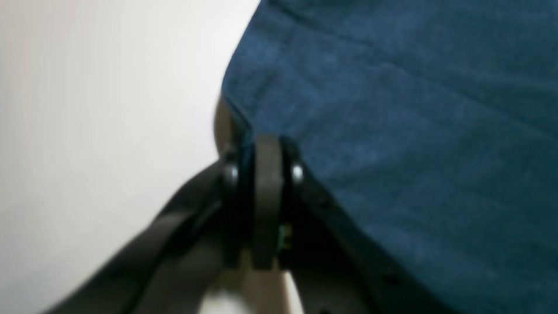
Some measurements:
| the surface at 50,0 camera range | 12.4 centimeters |
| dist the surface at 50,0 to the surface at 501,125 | 18.6 centimeters |
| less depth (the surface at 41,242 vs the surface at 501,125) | the surface at 41,242 |
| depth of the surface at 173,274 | 6.7 centimeters |
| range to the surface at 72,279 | 9.9 centimeters |
